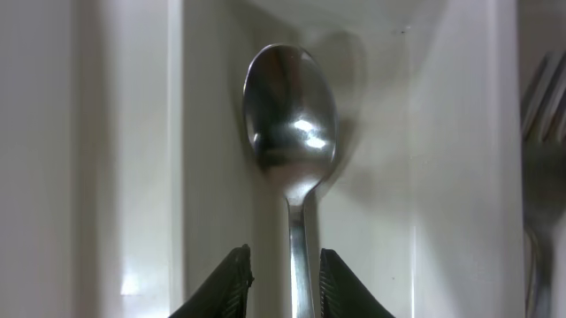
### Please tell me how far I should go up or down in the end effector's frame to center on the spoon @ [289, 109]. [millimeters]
up: 41

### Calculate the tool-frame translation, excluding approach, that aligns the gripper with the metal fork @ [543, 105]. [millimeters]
right: 112 and up: 41

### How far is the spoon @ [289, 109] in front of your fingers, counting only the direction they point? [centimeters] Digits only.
4.3

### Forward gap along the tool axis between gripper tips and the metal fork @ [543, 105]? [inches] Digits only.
1.9

